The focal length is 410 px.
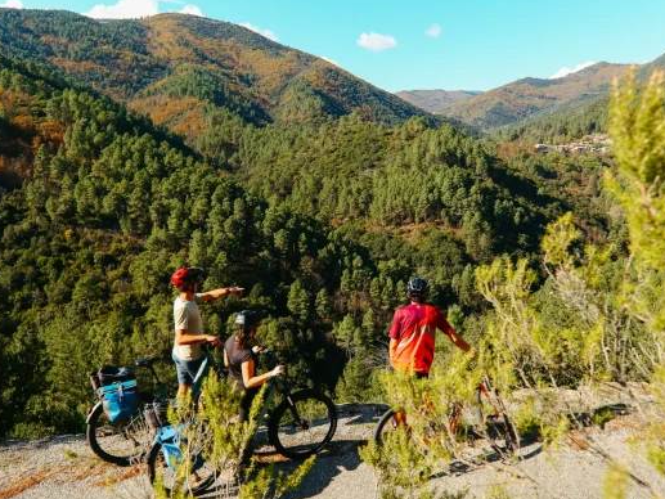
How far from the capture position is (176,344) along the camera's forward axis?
19.1ft

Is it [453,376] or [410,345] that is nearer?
[453,376]

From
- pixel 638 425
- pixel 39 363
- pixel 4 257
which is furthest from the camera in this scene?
pixel 4 257

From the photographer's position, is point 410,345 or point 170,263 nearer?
point 410,345

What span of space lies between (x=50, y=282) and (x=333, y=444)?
187ft

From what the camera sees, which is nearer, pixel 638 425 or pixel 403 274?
pixel 638 425

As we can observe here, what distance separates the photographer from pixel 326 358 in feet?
191

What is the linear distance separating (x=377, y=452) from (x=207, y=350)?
10.2ft

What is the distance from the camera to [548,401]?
3303mm

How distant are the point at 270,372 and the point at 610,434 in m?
5.56

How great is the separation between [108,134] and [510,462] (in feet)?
286

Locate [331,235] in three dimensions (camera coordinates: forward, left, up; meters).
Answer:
(79.50, 0.19, 2.57)

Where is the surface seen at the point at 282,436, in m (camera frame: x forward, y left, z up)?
(6.86, 0.82, -3.09)

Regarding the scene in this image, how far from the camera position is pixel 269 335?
168 ft

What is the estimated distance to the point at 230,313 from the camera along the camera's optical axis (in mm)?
55242

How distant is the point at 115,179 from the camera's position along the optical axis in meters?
66.7

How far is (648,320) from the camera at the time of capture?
251cm

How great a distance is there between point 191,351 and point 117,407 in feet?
4.20

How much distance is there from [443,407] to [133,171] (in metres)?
73.4

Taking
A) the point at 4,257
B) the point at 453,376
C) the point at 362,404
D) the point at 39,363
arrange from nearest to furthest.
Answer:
the point at 453,376 → the point at 362,404 → the point at 39,363 → the point at 4,257

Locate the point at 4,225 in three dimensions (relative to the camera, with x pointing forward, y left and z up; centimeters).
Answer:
(5589, 4298, 311)

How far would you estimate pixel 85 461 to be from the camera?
6661 millimetres

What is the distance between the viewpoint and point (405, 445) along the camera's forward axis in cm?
356
